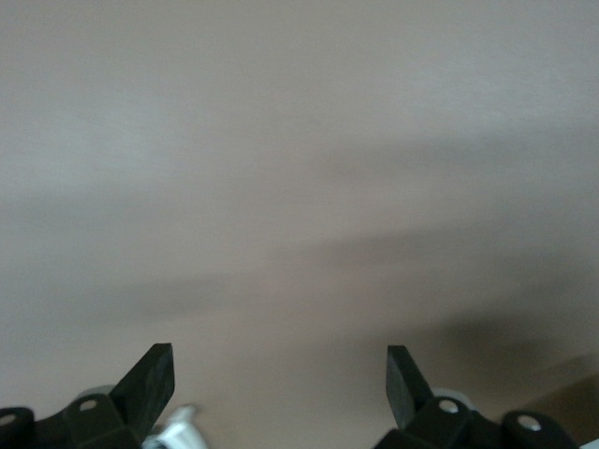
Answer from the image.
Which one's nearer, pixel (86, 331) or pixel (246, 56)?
pixel (246, 56)
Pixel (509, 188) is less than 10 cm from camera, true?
no
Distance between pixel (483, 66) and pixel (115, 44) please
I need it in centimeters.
~30.6 cm
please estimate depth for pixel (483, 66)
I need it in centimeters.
~30.6 cm
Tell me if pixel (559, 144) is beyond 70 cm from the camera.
no
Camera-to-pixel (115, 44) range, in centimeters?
~29.1 cm
